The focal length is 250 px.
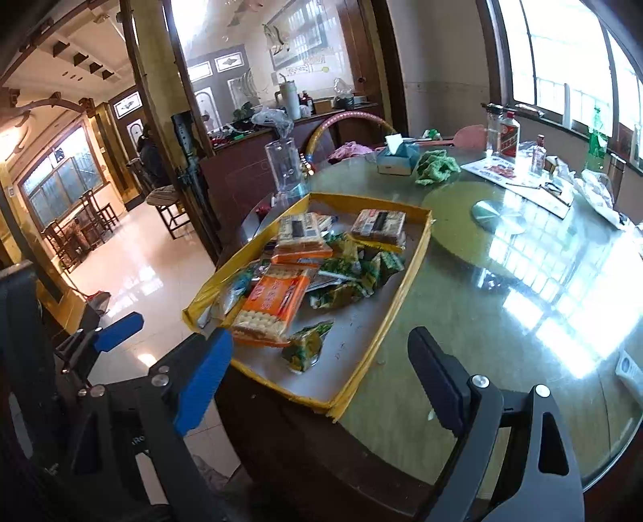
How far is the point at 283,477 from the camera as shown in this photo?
0.18m

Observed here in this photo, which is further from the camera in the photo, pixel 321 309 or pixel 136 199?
pixel 136 199

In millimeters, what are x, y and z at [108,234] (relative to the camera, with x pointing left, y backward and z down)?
(3807, -3253, -565)

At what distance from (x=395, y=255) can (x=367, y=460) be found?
0.776 feet

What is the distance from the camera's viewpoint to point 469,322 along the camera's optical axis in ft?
0.87

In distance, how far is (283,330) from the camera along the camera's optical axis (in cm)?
22.6

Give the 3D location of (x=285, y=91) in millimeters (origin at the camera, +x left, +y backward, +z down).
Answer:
(197, -1185, -1024)

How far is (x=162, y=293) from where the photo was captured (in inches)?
65.00

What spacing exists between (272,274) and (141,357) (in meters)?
1.55

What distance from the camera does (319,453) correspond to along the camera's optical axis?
0.631ft

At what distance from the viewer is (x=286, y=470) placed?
183mm

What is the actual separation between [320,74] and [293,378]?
5.716 ft

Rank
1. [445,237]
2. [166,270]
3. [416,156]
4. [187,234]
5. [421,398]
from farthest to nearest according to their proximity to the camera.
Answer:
[187,234]
[166,270]
[416,156]
[445,237]
[421,398]

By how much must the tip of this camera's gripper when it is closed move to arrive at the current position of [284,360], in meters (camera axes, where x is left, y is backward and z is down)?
(0.037, -0.116, 0.064)

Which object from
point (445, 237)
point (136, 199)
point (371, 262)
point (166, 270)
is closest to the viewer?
point (371, 262)

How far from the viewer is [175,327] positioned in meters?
1.36

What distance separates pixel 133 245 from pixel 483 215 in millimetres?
3434

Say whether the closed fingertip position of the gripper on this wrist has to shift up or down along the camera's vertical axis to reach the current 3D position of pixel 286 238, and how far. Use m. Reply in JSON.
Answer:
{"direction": "up", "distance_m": 0.069}

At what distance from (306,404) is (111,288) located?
2815 millimetres

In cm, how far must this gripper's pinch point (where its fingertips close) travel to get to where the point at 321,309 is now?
15.9

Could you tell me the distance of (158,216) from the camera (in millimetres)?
2965

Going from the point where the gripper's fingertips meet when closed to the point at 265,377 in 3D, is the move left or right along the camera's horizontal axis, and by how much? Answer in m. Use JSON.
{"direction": "left", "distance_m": 0.056}

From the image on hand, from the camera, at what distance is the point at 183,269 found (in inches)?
71.68

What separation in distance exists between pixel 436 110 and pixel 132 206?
5.05m

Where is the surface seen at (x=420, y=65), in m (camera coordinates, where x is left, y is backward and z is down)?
(-0.792, -1.344, -1.568)

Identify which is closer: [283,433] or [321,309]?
[283,433]

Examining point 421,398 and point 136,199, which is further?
point 136,199
